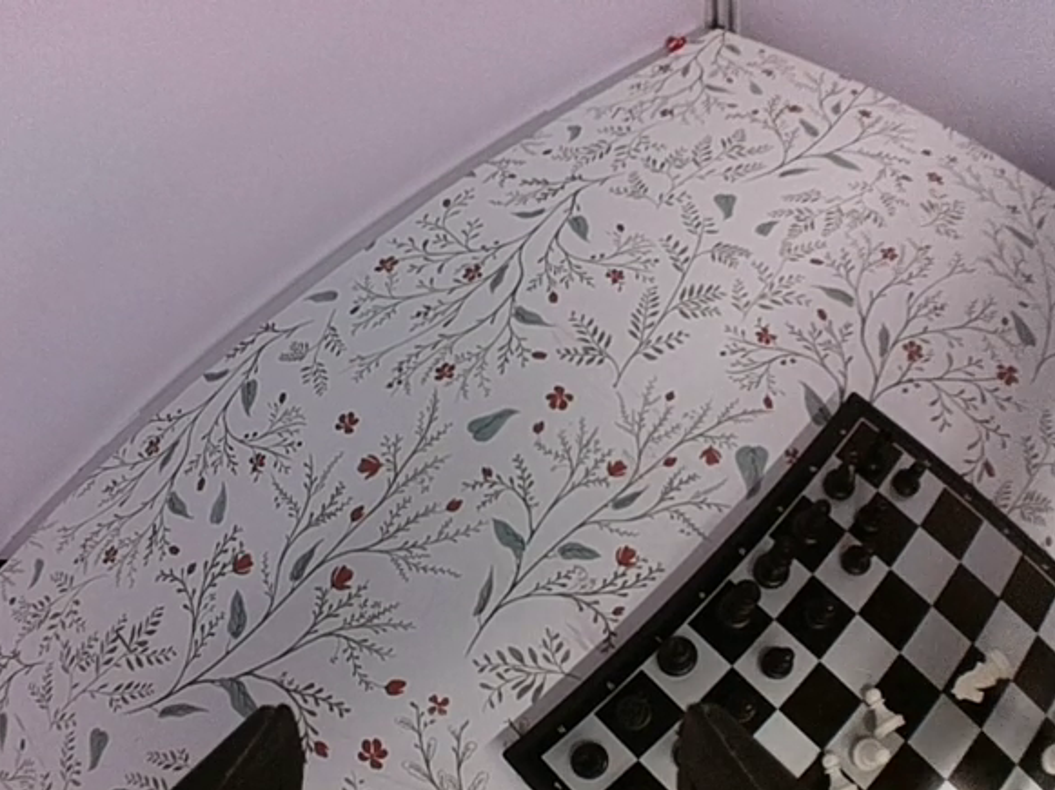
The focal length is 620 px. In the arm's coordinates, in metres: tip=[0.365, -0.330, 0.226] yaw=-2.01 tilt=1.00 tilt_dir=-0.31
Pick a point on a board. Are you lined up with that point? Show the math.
Board: at (957, 585)
Going straight down, the gripper lands at: (574, 756)
Gap right in the image ≈ 0.210 m
Gap up in the image ≈ 0.057 m
Image right, in the arm's axes = (cos(yaw), sin(yaw)) = (cos(-2.01), sin(-2.01)) = (-0.425, -0.905)
Image up, in the arm's axes = (-sin(yaw), cos(yaw)) = (0.905, -0.425)
Move = gap right * image right + gap up * image up = 0.210 * (-0.425, -0.905) + 0.057 * (0.905, -0.425) = (-0.038, -0.214) m
Goal = tip + move = (0.365, -0.330) + (-0.038, -0.214) = (0.327, -0.544) m
Length of the move = sqrt((-0.038)^2 + (-0.214)^2) = 0.217 m
Lined up (within 0.02 m)? 0.217 >= 0.02, so no
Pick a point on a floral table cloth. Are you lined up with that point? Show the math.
Floral table cloth: at (422, 494)
Going straight down, the gripper lands at: (574, 756)
Gap right in the image ≈ -0.085 m
Gap up in the image ≈ 0.153 m
Image right, in the arm's axes = (cos(yaw), sin(yaw)) = (cos(-2.01), sin(-2.01)) = (-0.425, -0.905)
Image up, in the arm's axes = (-sin(yaw), cos(yaw)) = (0.905, -0.425)
Move = gap right * image right + gap up * image up = -0.085 * (-0.425, -0.905) + 0.153 * (0.905, -0.425) = (0.175, 0.012) m
Goal = tip + move = (0.365, -0.330) + (0.175, 0.012) = (0.540, -0.318) m
Length of the move = sqrt(0.175^2 + 0.012^2) = 0.175 m
Lined up (within 0.02 m)? 0.175 >= 0.02, so no
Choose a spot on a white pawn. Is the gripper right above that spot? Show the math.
White pawn: at (885, 721)
Going straight down, the gripper lands at: (574, 756)
Gap right in the image ≈ 0.148 m
Gap up in the image ≈ -0.004 m
Image right, in the arm's axes = (cos(yaw), sin(yaw)) = (cos(-2.01), sin(-2.01)) = (-0.425, -0.905)
Image up, in the arm's axes = (-sin(yaw), cos(yaw)) = (0.905, -0.425)
Move = gap right * image right + gap up * image up = 0.148 * (-0.425, -0.905) + (-0.004) * (0.905, -0.425) = (-0.067, -0.132) m
Goal = tip + move = (0.365, -0.330) + (-0.067, -0.132) = (0.298, -0.462) m
Length of the move = sqrt((-0.067)^2 + (-0.132)^2) = 0.148 m
Lined up (within 0.02 m)? 0.148 >= 0.02, so no
